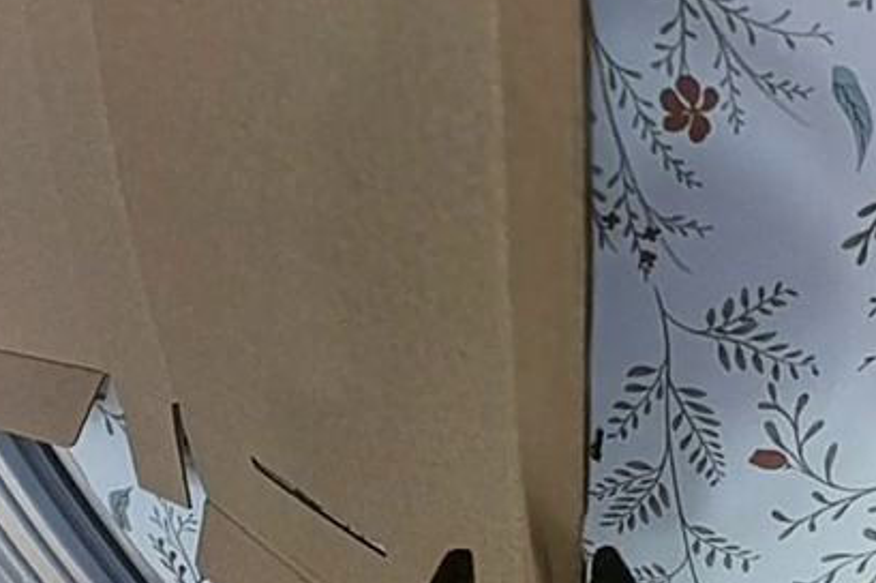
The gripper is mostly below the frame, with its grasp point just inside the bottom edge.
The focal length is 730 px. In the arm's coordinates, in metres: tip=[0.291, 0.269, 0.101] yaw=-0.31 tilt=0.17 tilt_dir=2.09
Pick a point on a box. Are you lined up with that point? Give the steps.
Box: at (210, 67)
Spot straight below the gripper: (572, 302)
Error right in the image ≈ -0.072 m
Error up in the image ≈ 0.063 m
Image right, in the arm's axes = (cos(yaw), sin(yaw)) = (cos(-0.31), sin(-0.31)) = (0.952, -0.305)
Image up, in the arm's axes = (-sin(yaw), cos(yaw)) = (0.305, 0.952)
Move = error right × image right + error up × image up = -0.072 × (0.952, -0.305) + 0.063 × (0.305, 0.952) = (-0.049, 0.082) m
Target = tip + move = (0.291, 0.269) + (-0.049, 0.082) = (0.242, 0.351) m
Length of the move = √((-0.049)² + 0.082²) = 0.096 m
Lined up (within 0.02 m)? 0.096 ≥ 0.02, so no
